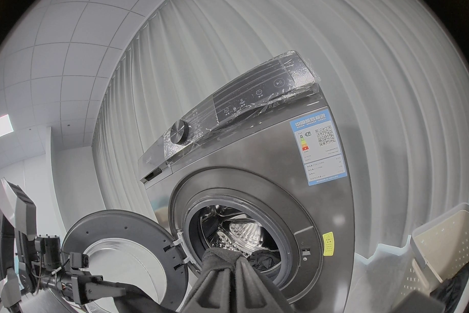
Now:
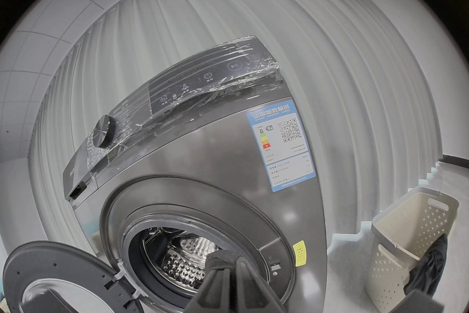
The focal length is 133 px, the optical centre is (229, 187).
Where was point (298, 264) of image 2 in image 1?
[325, 254]
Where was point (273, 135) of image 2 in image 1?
[310, 139]
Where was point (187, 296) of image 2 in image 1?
hidden
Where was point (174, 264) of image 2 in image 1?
[221, 244]
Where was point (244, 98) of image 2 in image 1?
[288, 109]
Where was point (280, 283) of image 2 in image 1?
[309, 269]
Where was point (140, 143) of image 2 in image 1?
[209, 142]
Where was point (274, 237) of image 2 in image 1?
[308, 225]
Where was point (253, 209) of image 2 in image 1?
[292, 198]
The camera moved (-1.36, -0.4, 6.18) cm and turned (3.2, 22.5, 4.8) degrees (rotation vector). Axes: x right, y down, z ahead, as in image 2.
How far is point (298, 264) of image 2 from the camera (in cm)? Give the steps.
Same point in image 1: (325, 254)
Lens distortion: too large to triangulate
Estimated depth ~ 19.8 cm
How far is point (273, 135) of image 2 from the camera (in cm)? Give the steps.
Same point in image 1: (310, 139)
Lens distortion: too large to triangulate
Estimated depth ~ 15.8 cm
